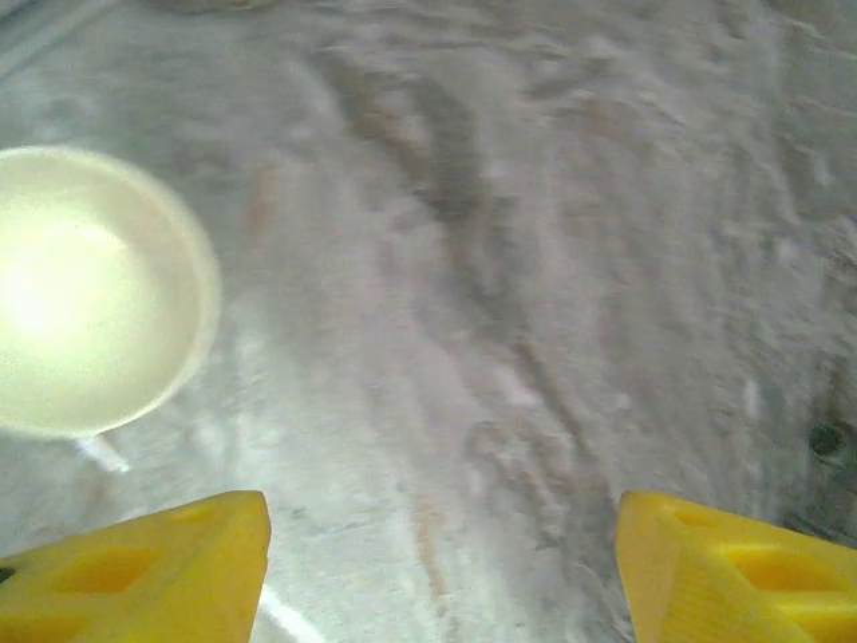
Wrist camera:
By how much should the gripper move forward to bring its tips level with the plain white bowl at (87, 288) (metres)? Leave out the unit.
0.156
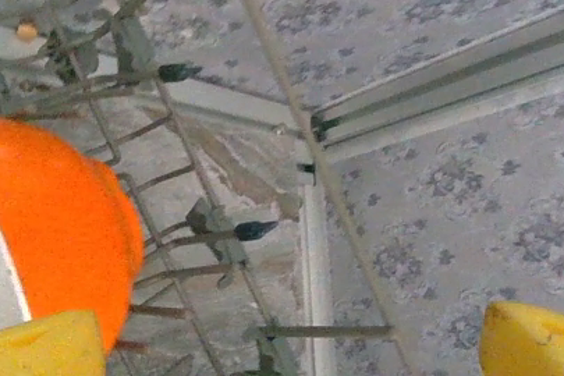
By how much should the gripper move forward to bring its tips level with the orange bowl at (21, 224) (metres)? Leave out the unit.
0.058
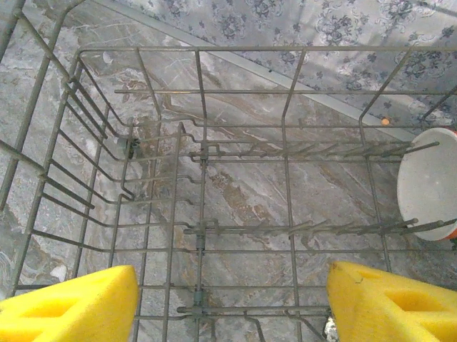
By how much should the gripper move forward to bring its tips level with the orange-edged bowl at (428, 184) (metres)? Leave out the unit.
0.208
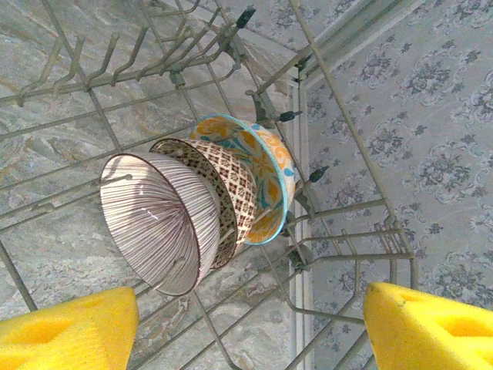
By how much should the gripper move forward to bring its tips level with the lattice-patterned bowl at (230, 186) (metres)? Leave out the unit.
0.115
